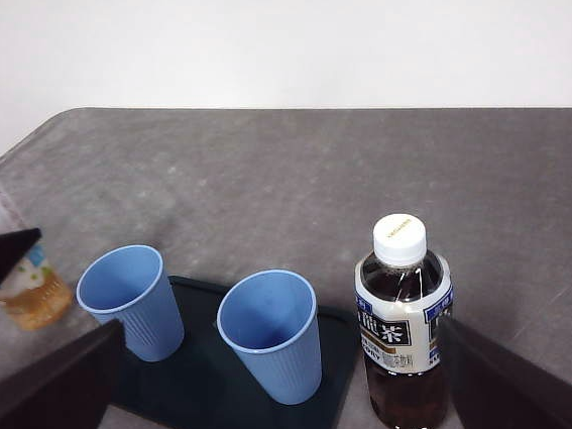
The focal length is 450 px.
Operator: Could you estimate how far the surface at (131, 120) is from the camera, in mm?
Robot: 911 mm
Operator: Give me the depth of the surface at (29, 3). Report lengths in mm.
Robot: 869 mm
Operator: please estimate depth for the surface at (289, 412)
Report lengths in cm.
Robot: 40.6 cm
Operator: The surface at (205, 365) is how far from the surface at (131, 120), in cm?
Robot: 61.1 cm
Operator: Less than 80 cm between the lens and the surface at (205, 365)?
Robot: yes
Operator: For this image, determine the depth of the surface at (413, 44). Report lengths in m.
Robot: 0.686 m
